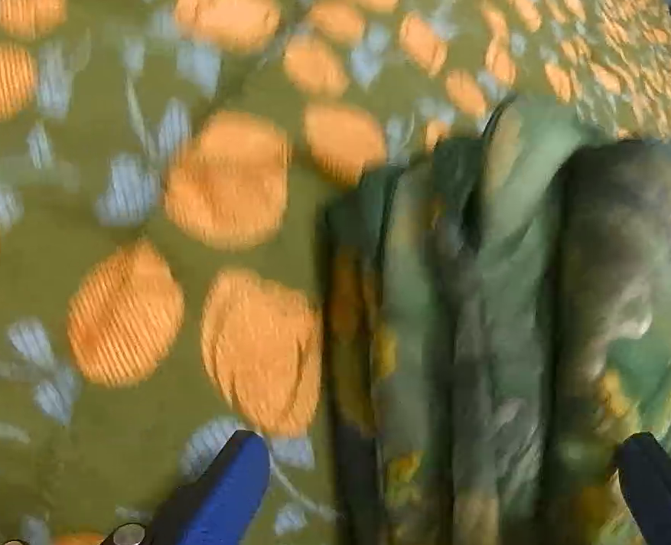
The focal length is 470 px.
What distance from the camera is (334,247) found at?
0.187 meters

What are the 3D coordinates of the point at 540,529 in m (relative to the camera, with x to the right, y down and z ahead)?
(0.058, 0.077, 0.116)

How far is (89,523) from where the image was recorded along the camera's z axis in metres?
0.113

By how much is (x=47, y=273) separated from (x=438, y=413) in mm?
132

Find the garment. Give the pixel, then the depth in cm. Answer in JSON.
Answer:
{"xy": [546, 353], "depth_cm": 13.1}

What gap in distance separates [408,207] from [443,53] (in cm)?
12.3

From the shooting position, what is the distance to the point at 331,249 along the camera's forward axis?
0.187 meters

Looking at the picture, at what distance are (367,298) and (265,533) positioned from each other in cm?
8.9

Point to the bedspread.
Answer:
[87,200]

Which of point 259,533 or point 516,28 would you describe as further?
point 516,28

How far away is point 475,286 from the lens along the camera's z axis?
0.461ft

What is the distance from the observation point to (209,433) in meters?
0.142

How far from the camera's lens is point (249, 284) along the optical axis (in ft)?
0.542

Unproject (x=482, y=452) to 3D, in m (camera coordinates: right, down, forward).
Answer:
(0.041, 0.052, 0.124)

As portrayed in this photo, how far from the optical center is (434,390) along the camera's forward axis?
0.468 feet

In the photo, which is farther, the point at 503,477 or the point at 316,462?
the point at 316,462

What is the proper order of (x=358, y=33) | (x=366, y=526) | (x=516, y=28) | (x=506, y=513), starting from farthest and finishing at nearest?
(x=516, y=28) > (x=358, y=33) > (x=366, y=526) > (x=506, y=513)

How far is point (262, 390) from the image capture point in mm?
157

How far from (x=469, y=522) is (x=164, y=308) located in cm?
11.5
